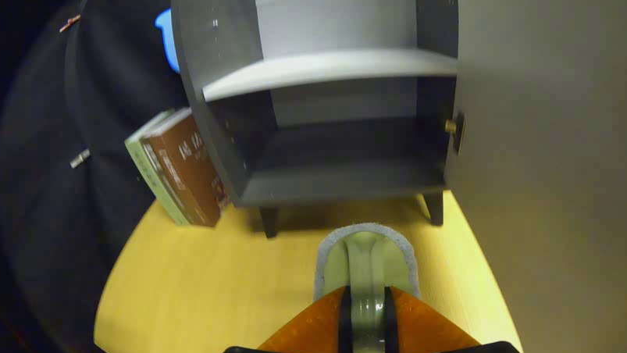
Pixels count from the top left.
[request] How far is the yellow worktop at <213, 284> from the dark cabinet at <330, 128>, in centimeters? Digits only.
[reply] 43.5
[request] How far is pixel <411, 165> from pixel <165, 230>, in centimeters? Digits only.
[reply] 58.5
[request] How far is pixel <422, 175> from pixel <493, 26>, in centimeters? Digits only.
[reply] 26.7
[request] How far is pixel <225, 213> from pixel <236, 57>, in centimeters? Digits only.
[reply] 37.6
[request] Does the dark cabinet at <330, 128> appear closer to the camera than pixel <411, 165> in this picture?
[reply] no
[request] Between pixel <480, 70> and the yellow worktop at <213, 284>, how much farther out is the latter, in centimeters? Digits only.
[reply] 19.6
